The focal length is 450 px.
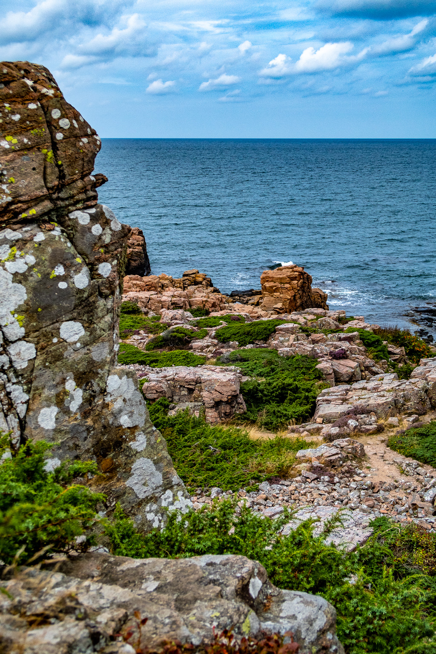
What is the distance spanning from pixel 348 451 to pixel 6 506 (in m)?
8.91

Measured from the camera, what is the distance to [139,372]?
15.4 meters

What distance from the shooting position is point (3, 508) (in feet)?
10.8

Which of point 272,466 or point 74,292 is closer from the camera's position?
point 74,292

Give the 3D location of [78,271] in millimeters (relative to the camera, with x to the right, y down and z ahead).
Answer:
(-1839, -738, 5879)

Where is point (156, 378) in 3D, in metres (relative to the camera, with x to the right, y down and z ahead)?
(-1.91, 1.62, 13.93)

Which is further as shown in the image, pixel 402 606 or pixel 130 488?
pixel 130 488

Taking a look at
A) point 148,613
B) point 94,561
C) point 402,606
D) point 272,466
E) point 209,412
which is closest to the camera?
point 148,613

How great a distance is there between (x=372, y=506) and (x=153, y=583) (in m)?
6.50

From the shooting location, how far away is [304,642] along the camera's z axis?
124 inches

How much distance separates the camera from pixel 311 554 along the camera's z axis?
16.7ft

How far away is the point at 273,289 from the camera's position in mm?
32031

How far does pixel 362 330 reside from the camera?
21.8 m

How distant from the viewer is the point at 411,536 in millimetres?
7242

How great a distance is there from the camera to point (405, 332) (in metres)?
24.5

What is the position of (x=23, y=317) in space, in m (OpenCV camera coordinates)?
(-2.37, -0.11, 5.42)

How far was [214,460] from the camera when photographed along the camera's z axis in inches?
404

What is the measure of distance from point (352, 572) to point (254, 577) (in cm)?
259

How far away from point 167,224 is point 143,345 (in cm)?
5398

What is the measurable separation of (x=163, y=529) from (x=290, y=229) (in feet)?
214

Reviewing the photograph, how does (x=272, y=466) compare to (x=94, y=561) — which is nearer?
(x=94, y=561)

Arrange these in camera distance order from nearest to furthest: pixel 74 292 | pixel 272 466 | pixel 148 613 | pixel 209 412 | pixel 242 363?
pixel 148 613
pixel 74 292
pixel 272 466
pixel 209 412
pixel 242 363

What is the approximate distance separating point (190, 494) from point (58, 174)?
635 centimetres
